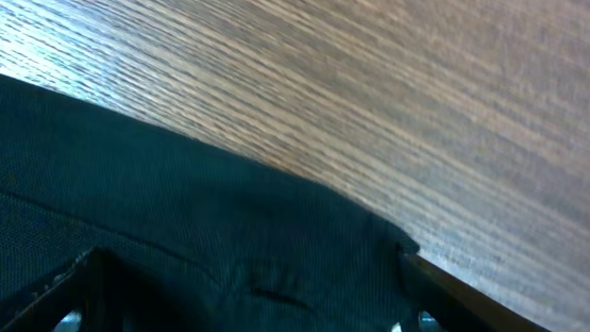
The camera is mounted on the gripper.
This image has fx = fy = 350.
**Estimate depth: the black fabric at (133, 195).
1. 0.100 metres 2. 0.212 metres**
1

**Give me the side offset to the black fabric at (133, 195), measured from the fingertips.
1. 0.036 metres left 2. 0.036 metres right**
1

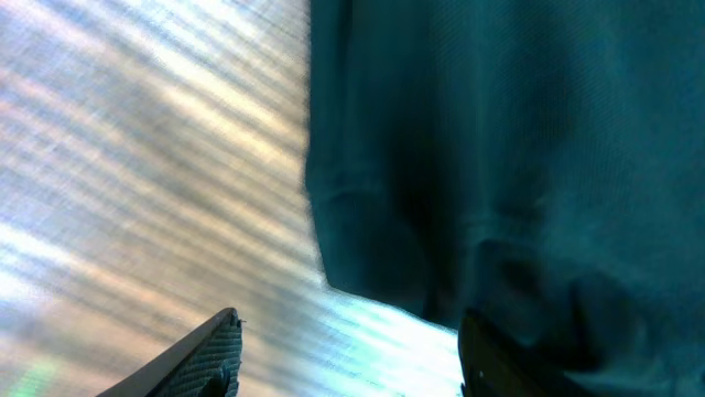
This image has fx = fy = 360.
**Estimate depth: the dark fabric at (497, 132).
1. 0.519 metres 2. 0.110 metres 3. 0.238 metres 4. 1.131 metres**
2

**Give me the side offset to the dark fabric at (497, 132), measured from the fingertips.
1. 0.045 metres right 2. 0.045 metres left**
1

